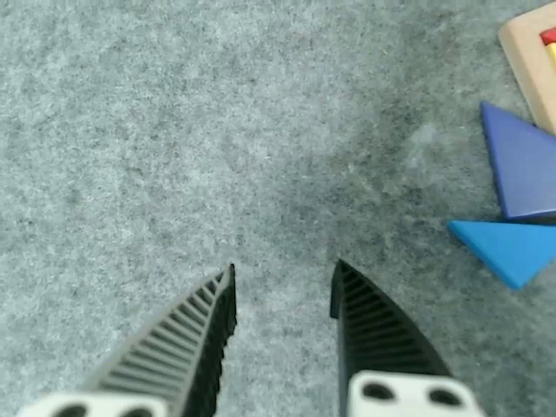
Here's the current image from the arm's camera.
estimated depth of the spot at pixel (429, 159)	5.7 inches
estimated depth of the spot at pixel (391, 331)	3.6 inches
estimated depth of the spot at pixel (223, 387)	5.9 inches
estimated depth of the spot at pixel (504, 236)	5.1 inches
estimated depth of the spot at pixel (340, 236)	5.8 inches
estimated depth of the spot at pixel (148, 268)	6.1 inches
